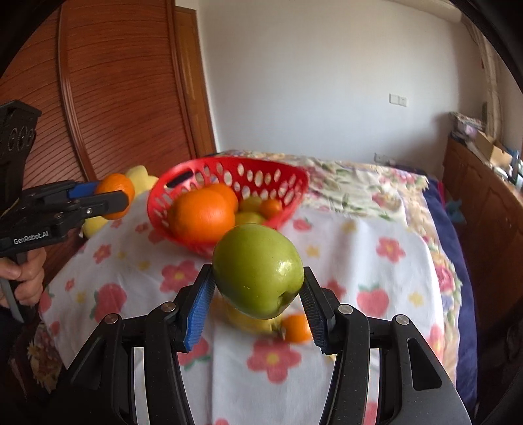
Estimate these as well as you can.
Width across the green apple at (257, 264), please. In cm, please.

4.9 cm

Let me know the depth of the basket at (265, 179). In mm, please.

371 mm

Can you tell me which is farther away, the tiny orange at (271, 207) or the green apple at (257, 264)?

The tiny orange

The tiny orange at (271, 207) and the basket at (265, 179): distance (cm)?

8.8 cm

